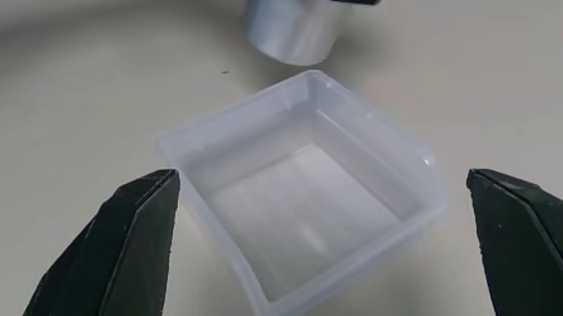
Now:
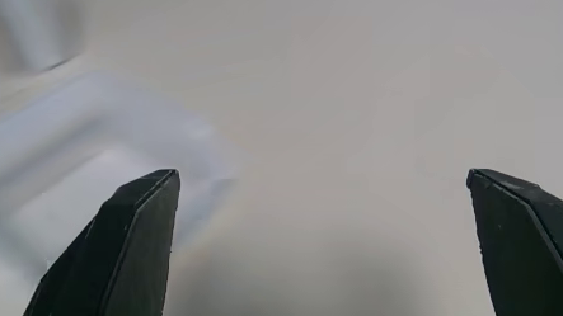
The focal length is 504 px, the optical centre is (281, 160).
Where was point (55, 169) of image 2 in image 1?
[254, 154]
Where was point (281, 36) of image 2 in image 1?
[489, 53]
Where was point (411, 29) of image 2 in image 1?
out of view
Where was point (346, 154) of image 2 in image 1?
hidden
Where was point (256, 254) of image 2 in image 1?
[451, 296]
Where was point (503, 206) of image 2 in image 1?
on the gripper
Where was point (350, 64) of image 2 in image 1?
out of view
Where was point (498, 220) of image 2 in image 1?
on the gripper
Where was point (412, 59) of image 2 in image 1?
out of view
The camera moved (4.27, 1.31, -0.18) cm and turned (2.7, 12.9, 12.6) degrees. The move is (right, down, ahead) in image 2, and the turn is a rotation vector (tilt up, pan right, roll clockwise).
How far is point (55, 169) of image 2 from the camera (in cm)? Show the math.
Match in image 1: (254, 154)
Lens distortion: small
Without the rotation = (254, 154) rotated by (-2.7, -12.9, -12.6) degrees = (140, 197)
Parallax in x = 140 - 55 = 85 px
Pixels from centre = 140 - 281 = -141 px
Depth = (focal length * move right - pixels from centre * move ahead) / parallax = (504 * 4.27 - (-141) * (-0.18)) / 85 = (2152.08 - 25.38) / 85 = 2126.7 / 85 = 25.0 cm
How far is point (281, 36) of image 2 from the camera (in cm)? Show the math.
Match in image 1: (489, 53)
Lens distortion: small
Without the rotation = (489, 53) rotated by (-2.7, -12.9, -12.6) degrees = (342, 55)
Parallax in x = 342 - 281 = 61 px
Pixels from centre = 342 - 281 = 61 px
Depth = (focal length * move right - pixels from centre * move ahead) / parallax = (504 * 4.27 - 61 * (-0.18)) / 61 = (2152.08 - (-10.98)) / 61 = 2163.06 / 61 = 35.5 cm
